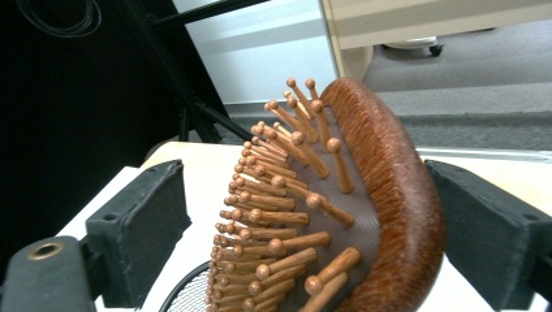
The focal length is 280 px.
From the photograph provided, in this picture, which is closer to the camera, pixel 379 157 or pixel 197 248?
pixel 379 157

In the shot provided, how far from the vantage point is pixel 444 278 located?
22.5cm

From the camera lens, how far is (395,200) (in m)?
0.06

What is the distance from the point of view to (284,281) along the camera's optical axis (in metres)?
0.07

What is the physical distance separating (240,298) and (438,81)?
161.4 centimetres

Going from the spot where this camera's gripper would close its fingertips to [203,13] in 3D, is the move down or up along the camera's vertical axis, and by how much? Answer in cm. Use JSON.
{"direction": "up", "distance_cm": 54.2}

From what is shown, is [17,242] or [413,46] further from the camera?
[413,46]

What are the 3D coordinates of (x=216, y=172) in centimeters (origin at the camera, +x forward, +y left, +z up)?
(44.7, 9.1, -2.5)

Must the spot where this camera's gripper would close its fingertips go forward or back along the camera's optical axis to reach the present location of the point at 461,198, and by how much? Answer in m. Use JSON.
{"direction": "back", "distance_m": 0.033}

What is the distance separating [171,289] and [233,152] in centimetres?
23.5

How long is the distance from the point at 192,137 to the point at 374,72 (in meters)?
1.11

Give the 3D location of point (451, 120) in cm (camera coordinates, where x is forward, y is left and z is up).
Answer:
(119.4, -75.1, 15.5)

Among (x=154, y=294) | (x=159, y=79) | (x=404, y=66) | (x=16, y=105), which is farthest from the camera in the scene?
(x=404, y=66)

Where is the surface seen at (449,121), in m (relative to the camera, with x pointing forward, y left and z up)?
(1.192, -0.744, 0.149)

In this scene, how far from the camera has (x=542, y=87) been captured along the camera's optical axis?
3.784ft

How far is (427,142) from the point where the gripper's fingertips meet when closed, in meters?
1.22

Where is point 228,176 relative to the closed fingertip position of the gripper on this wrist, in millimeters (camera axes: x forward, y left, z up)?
(312, 78, -21)

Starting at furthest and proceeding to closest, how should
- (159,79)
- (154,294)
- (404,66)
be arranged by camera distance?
(404,66)
(159,79)
(154,294)

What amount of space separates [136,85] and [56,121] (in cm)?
36.8

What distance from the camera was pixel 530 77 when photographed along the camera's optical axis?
1.22 meters

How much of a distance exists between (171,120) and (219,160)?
1.16 metres

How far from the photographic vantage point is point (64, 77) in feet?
3.66

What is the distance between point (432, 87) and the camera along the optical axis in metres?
1.38

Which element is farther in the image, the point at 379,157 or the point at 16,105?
the point at 16,105

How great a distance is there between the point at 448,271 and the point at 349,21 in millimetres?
1164

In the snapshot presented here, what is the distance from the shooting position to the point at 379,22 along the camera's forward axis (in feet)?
3.72

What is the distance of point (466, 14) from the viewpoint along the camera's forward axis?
3.283ft
